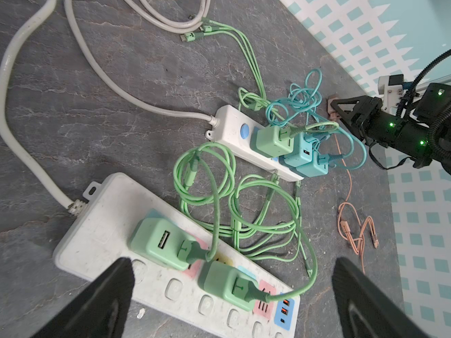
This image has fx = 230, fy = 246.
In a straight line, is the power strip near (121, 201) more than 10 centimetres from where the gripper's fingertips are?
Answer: yes
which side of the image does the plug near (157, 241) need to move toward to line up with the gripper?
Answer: right
